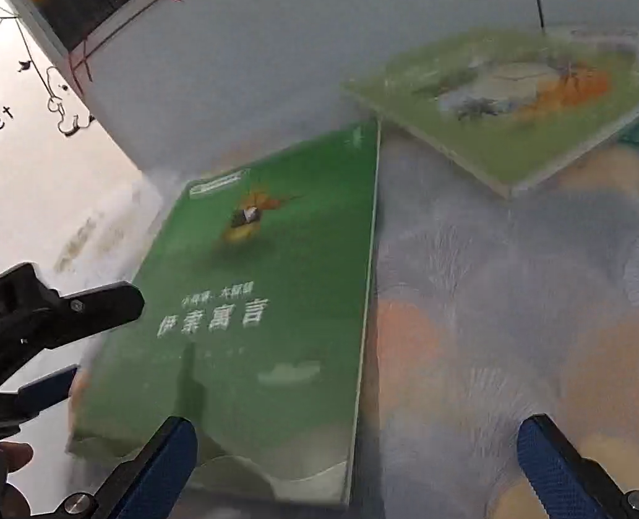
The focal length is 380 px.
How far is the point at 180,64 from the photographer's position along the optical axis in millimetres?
357

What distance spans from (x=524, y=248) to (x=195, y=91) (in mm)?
379

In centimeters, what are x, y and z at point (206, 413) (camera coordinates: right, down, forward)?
(-5.0, 6.4, 15.0)

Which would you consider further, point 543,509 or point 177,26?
point 177,26

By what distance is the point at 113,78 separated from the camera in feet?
1.18

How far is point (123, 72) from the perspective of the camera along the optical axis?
356 mm

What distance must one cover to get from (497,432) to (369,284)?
3.13 inches

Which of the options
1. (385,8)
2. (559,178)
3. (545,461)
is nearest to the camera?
(545,461)

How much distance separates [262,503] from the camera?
0.11 meters

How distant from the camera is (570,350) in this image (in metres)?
0.10

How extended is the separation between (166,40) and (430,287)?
0.37 metres

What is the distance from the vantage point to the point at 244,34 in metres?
0.33

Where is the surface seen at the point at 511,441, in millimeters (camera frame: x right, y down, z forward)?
(57, 53, 94)

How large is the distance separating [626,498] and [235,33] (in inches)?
16.77

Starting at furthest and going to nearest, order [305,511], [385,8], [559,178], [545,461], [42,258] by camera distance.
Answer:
[42,258] > [385,8] > [559,178] > [305,511] > [545,461]

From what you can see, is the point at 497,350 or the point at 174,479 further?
the point at 497,350

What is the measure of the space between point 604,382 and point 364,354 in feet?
0.28

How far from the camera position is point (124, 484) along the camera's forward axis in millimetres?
68

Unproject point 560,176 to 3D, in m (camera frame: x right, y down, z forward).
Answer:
(0.111, -0.043, 0.152)

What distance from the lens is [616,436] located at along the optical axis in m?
0.08

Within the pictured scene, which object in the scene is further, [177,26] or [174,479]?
[177,26]

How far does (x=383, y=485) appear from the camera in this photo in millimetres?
103

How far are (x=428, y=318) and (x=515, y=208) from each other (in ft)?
0.22
